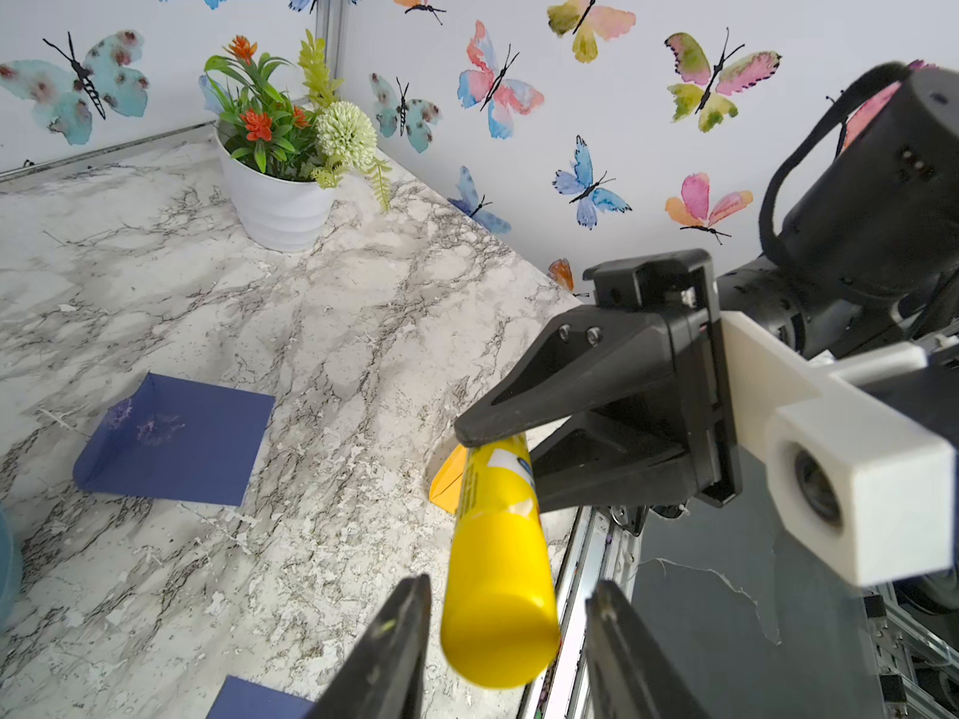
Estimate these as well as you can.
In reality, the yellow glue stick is 1.0 in wide.
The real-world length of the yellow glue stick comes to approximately 2.6 in.
